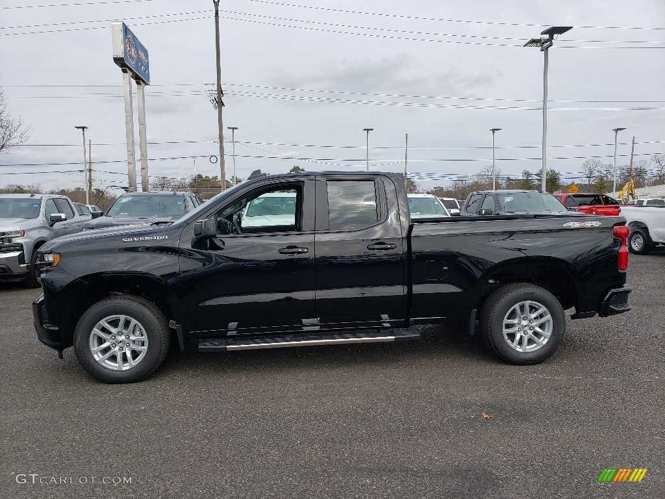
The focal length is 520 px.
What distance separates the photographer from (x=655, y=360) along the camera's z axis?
530 centimetres

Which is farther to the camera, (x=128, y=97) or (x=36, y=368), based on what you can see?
(x=128, y=97)

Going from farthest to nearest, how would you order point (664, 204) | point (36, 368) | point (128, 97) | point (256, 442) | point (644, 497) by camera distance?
point (128, 97) → point (664, 204) → point (36, 368) → point (256, 442) → point (644, 497)

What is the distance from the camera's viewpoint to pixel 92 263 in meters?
4.63

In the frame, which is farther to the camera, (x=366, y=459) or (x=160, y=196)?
(x=160, y=196)

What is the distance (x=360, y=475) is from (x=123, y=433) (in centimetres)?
180

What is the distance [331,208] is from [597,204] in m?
18.6

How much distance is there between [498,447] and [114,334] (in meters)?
3.39

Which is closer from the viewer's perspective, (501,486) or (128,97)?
(501,486)

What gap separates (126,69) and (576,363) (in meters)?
19.3

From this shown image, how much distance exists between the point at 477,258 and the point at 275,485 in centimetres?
292

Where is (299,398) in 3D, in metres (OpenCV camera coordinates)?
(-0.28, 1.27, 4.40)

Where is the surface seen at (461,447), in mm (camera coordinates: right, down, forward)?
(873, 1340, 3500)

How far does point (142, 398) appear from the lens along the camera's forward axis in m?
4.44

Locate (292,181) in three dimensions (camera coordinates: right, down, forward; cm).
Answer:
(-39, -66, 505)

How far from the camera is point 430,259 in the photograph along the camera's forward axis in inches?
195

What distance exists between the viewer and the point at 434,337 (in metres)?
6.32

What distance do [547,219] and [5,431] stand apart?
5066 millimetres

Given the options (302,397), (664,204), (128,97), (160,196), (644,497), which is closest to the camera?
(644,497)

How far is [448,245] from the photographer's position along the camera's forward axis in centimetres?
498

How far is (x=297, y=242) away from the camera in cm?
483

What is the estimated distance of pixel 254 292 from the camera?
187 inches

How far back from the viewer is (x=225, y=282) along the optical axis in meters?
4.73
